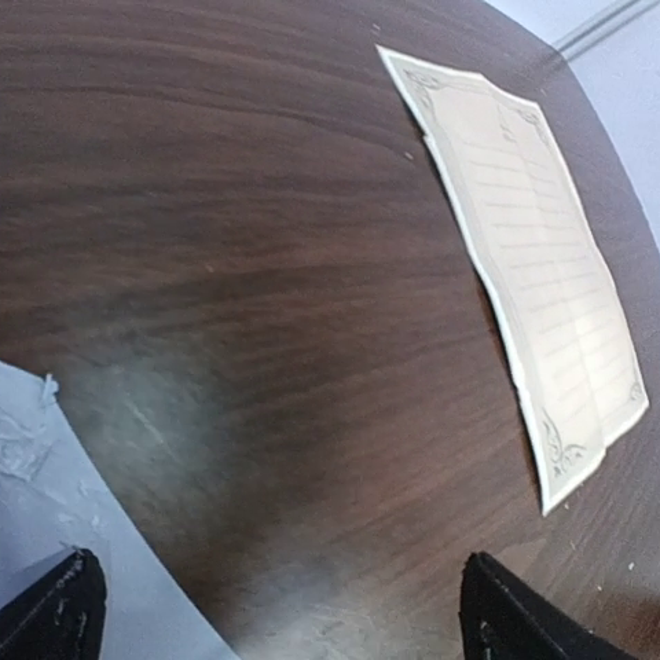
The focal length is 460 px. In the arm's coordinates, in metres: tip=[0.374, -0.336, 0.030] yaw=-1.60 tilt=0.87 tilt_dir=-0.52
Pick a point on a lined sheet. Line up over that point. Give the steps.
Lined sheet: at (538, 261)
Going straight down, the gripper lands at: (237, 567)
Error right in the image ≈ 0.177 m
Error up in the image ≈ 0.139 m
Image right, in the arm's axes = (cos(yaw), sin(yaw)) = (cos(-1.60), sin(-1.60)) = (-0.029, -1.000)
Image up, in the arm's axes = (-sin(yaw), cos(yaw)) = (1.000, -0.029)
Move = error right × image right + error up × image up = 0.177 × (-0.029, -1.000) + 0.139 × (1.000, -0.029) = (0.134, -0.181) m
Target = tip + move = (0.374, -0.336) + (0.134, -0.181) = (0.508, -0.517) m
Length of the move = √(0.134² + (-0.181)²) = 0.225 m
Lined up to begin with (within 0.02 m)? 0.225 ≥ 0.02, so no
